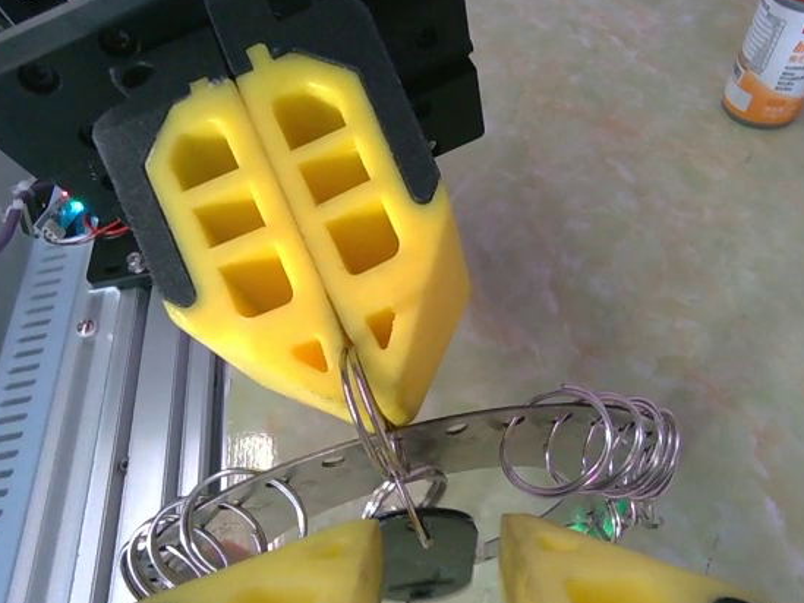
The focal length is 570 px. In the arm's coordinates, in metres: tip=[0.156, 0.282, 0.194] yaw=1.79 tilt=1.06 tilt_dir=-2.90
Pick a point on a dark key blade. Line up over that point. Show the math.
Dark key blade: pixel (418, 575)
Spot straight below the gripper: (446, 571)
Gap right in the image ≈ -0.005 m
Gap up in the image ≈ 0.000 m
Image right, in the arm's axes = (cos(yaw), sin(yaw)) = (cos(1.79), sin(1.79)) = (-0.217, 0.976)
Image up, in the arm's axes = (-sin(yaw), cos(yaw)) = (-0.976, -0.217)
Move = gap right × image right + gap up × image up = -0.005 × (-0.217, 0.976) + 0.000 × (-0.976, -0.217) = (0.001, -0.005) m
Goal = tip + move = (0.156, 0.282) + (0.001, -0.005) = (0.157, 0.277) m
Distance to move = √(0.001² + (-0.005)²) = 0.005 m
Lined up before the move (within 0.02 m)? 0.005 < 0.02, so yes
